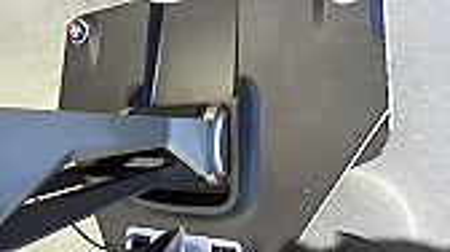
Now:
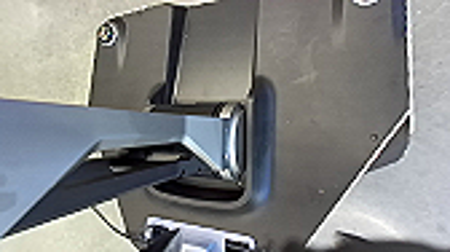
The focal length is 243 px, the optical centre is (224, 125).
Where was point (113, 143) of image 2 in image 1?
[89, 152]
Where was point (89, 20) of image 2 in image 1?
[56, 17]
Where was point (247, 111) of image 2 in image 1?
[231, 112]
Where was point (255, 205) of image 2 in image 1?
[242, 207]
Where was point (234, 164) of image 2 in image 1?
[220, 168]
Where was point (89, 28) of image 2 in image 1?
[57, 25]
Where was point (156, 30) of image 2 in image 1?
[132, 28]
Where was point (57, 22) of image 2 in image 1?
[21, 19]
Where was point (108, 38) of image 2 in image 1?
[79, 36]
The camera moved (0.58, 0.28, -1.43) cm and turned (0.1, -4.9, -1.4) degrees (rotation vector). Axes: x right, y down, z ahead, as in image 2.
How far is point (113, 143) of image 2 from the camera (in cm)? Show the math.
Match in image 1: (89, 152)
Lens distortion: small
With the camera's turn undone = (89, 152) rotated by (-0.1, 4.9, 1.4) degrees = (114, 148)
Disparity in y = 148 − 143 = 5 px, too small to triangulate
Estimated depth ≈ 18.2 cm
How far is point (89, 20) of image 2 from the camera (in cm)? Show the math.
Match in image 1: (56, 17)
Lens distortion: small
With the camera's turn undone = (56, 17) rotated by (-0.1, 4.9, 1.4) degrees = (88, 20)
Disparity in x = 88 − 89 = -1 px, too small to triangulate
Estimated depth ≈ 96.8 cm
